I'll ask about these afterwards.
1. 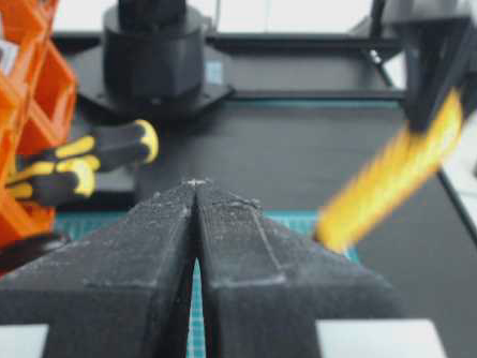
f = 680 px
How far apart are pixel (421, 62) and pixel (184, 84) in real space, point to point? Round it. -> Close to 18 inches.
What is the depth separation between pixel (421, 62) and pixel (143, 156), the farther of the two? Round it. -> My estimate is 5 inches.
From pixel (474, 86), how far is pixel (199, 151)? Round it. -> Around 16 inches, point to point.
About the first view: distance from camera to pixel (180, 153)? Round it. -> Pixel (180, 153) sits about 28 inches away.
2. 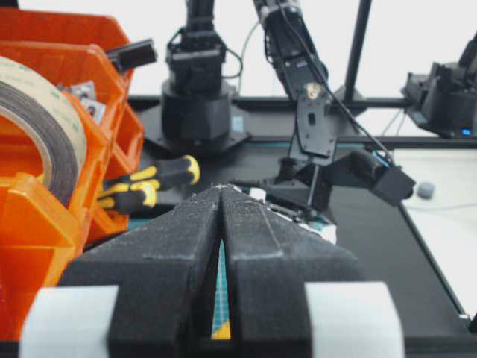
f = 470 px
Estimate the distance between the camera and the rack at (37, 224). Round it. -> Its depth is about 12 inches.
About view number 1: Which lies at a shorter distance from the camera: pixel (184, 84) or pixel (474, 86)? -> Pixel (474, 86), it seems.
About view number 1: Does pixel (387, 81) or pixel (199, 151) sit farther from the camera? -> Pixel (387, 81) is the farther one.
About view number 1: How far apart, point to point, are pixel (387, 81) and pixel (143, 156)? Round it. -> Around 20 inches.
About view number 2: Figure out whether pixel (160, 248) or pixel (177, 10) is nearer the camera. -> Pixel (160, 248), it seems.
